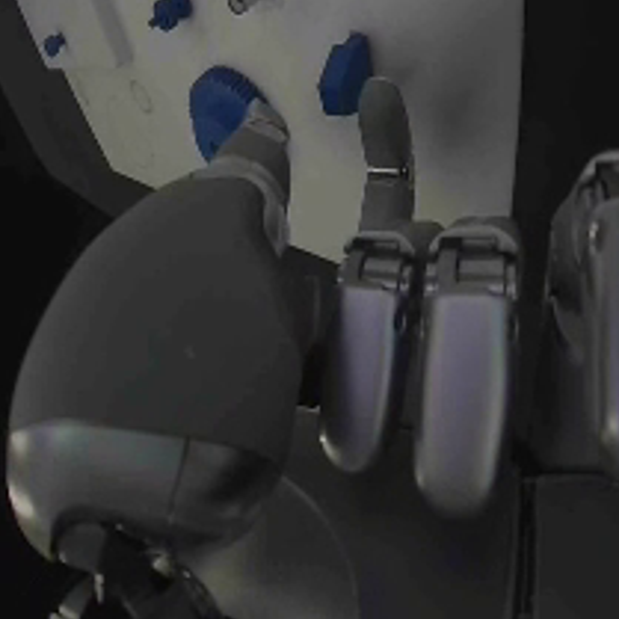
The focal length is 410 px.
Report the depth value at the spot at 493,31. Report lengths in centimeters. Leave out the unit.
10.4
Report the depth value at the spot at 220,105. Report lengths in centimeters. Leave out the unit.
19.0
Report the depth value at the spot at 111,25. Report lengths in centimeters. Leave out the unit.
20.9
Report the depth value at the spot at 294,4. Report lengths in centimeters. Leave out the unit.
13.8
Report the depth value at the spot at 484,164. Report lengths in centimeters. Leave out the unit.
14.1
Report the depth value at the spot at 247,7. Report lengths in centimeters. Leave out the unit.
13.6
